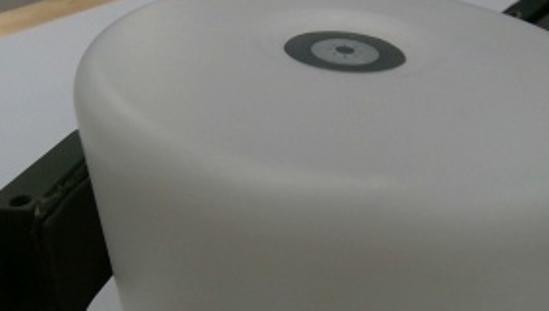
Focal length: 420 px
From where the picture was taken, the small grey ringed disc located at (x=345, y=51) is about 2.7 inches away.
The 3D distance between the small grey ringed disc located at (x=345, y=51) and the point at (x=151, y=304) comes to 2.0 inches.
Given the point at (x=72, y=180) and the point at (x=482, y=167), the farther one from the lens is the point at (x=72, y=180).
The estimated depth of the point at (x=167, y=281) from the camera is 2.4 inches.
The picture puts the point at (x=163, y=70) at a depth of 2.4 inches.
